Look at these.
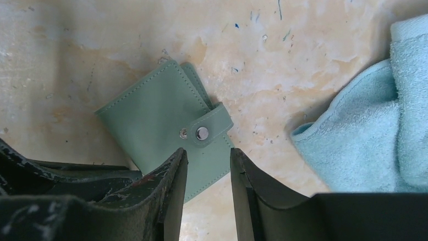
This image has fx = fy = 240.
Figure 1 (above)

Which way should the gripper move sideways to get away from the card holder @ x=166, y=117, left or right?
Right.
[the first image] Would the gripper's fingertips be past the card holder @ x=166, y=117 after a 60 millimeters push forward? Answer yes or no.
Yes.
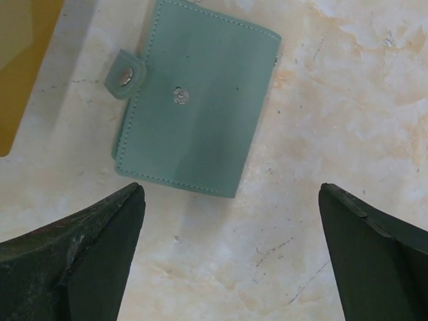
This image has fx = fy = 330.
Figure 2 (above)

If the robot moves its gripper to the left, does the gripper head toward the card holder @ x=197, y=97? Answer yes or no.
Yes.
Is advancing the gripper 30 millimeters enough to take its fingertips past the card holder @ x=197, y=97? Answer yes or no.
No.
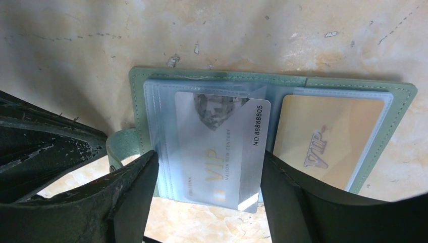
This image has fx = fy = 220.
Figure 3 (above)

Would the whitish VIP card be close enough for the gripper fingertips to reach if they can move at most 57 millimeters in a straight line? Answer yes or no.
Yes.
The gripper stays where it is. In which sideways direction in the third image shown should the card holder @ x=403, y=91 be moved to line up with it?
Left.
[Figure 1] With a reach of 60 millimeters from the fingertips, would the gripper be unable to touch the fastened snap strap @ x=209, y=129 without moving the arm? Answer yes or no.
No.
